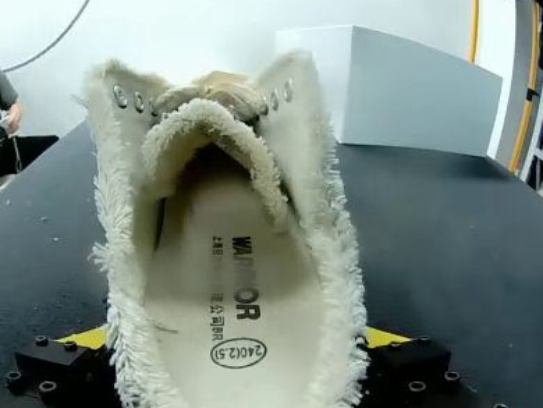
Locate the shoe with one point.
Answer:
[227, 283]

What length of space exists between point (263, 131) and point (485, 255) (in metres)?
0.179

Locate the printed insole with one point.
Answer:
[222, 311]

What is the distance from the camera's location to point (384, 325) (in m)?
0.122

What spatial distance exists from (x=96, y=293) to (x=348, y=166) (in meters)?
0.240

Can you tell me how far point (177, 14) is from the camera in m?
1.165

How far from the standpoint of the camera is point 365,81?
304mm

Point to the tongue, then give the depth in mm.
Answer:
(208, 128), 107 mm

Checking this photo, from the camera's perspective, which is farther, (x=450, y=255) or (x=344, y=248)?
(x=450, y=255)

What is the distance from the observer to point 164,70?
1.296 meters

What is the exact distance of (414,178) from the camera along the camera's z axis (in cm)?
27.2

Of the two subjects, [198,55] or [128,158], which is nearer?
[128,158]

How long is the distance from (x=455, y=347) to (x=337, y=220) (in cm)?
9.8

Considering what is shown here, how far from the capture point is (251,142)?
11.2 cm

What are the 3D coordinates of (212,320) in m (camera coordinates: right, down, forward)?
(-0.020, 0.041, 0.097)

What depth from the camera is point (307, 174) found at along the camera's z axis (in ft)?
0.312

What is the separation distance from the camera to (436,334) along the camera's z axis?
11.6 centimetres

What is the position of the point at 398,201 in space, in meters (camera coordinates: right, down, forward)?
(0.105, -0.003, 0.227)

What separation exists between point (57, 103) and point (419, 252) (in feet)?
5.681

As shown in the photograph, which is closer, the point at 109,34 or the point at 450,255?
the point at 450,255
